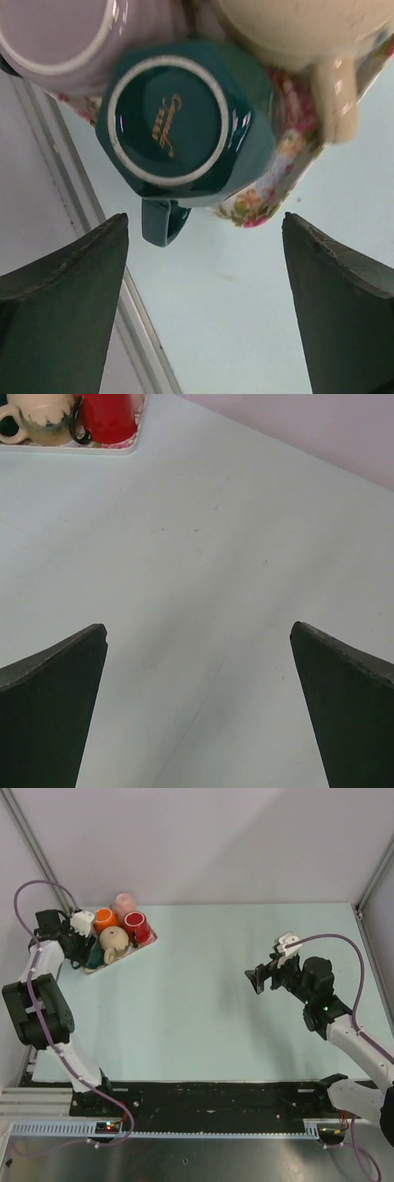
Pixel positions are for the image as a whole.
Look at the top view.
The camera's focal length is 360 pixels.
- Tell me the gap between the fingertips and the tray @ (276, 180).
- 9.9 centimetres.
